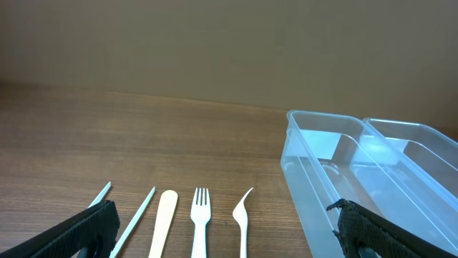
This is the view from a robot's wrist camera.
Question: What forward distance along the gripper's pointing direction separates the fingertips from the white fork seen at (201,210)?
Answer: 6.2 inches

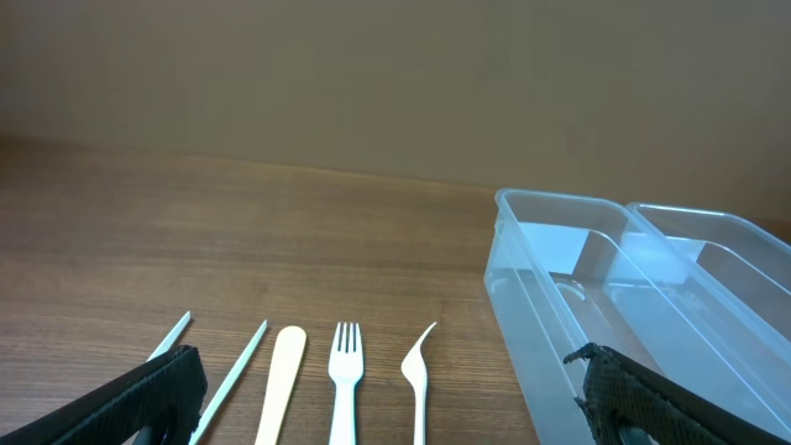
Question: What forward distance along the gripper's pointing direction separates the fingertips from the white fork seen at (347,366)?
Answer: 6.0 inches

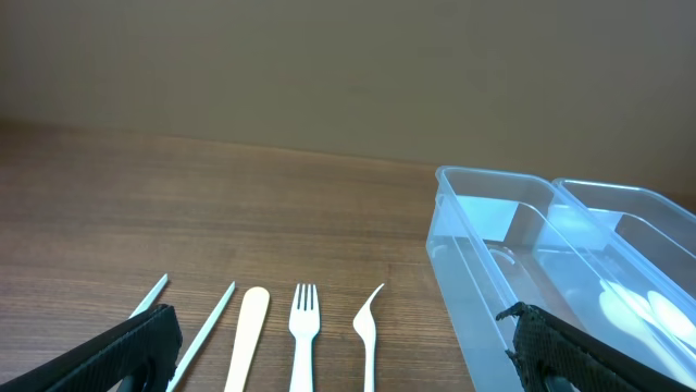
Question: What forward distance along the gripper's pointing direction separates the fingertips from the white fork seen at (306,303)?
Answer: 6.9 inches

